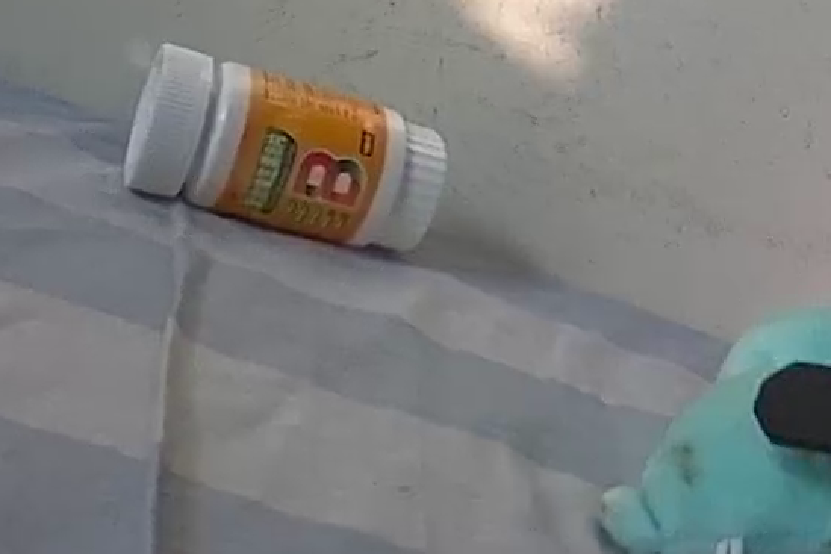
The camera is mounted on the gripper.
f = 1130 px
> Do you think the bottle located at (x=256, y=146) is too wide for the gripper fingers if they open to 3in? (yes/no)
No.
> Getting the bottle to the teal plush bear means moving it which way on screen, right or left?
Right.
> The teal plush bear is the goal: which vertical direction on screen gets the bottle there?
Down.
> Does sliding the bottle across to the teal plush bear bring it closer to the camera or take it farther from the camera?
Closer.
